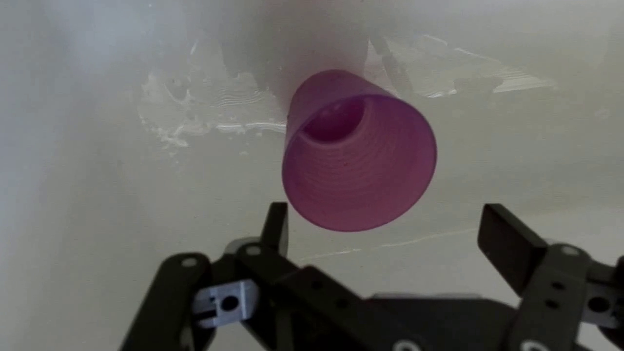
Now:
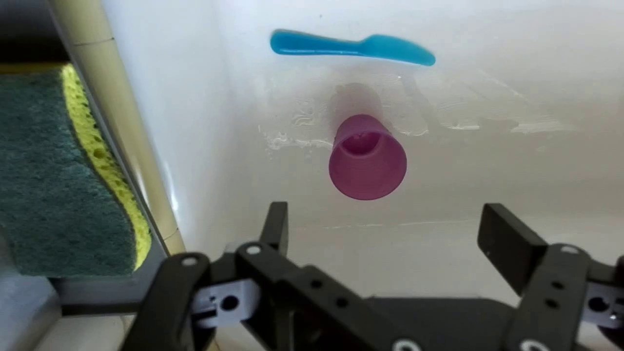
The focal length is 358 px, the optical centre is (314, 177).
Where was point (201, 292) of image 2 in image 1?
on the gripper
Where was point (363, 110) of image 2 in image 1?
[331, 63]
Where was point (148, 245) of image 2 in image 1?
out of view
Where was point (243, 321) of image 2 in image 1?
on the gripper
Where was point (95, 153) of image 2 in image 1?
out of view
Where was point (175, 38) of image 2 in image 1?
out of view
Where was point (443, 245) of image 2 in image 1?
[464, 267]
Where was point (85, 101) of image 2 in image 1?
out of view
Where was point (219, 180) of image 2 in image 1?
[47, 229]
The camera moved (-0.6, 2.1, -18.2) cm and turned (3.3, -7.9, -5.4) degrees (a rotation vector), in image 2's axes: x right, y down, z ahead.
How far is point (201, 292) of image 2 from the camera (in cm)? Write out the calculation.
Match in image 1: it moves with the camera, so can't triangulate
Depth by eye ≈ 10.1 cm
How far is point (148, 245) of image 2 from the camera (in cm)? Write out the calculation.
Match in image 1: out of view, so can't triangulate
Depth by eye ≈ 21.5 cm
